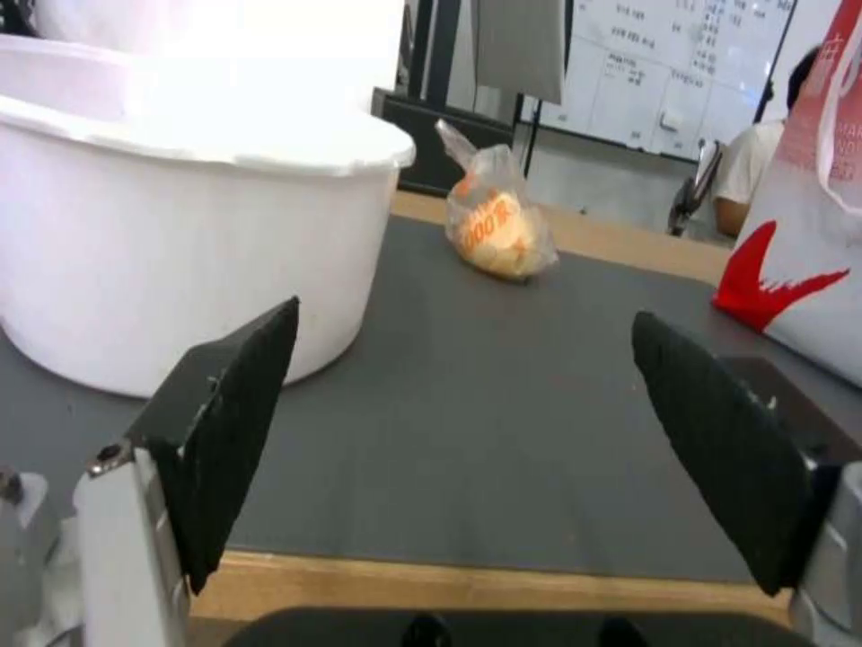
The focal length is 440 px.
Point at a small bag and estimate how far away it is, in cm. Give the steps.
Pixel: (498, 232)
Endpoints: (447, 217), (523, 179)
Size in the image = sqrt((523 - 447)^2 + (217 - 179)^2) = 85 px
True size: about 7.7 cm
Distance from the camera = focal length * true size / size in the image = 440 * 7.7 / 85 = 39.9 cm
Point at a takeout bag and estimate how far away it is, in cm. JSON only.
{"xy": [791, 281], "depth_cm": 41.7}
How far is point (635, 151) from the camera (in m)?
2.90
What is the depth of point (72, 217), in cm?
15.0
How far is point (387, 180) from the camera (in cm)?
21.8
